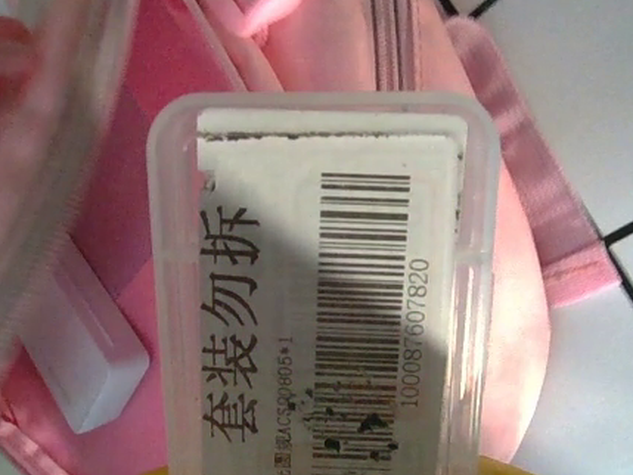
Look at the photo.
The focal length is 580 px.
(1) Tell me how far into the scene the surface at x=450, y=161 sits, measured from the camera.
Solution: 6.8cm
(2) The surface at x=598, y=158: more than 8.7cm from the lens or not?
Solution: yes
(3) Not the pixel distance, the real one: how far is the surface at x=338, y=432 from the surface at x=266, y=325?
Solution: 1.6cm
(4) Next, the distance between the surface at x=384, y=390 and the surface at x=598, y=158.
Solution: 17.6cm
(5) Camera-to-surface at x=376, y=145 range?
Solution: 6.8cm
